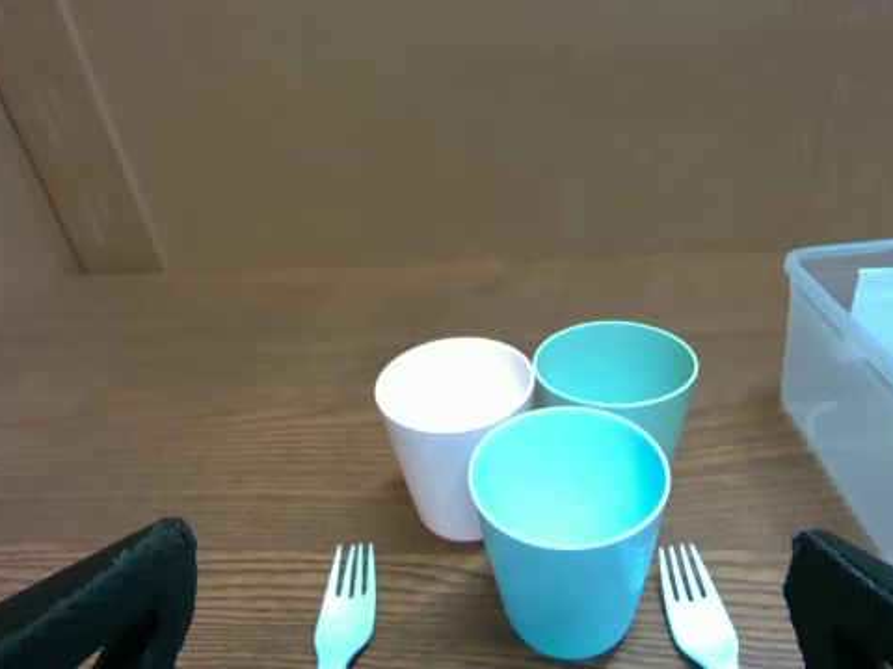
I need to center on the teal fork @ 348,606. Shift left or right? Left.
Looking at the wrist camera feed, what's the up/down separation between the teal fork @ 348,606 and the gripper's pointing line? Down 159mm.
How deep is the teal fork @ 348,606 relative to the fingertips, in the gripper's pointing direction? Roughly 121mm.
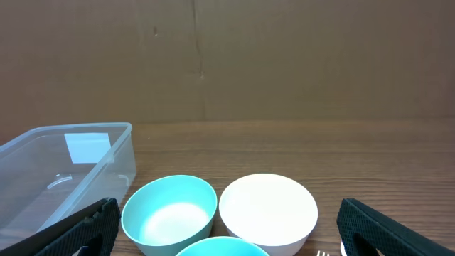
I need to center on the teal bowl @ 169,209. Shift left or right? Left.
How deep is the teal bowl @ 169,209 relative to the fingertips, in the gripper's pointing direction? Roughly 193mm.
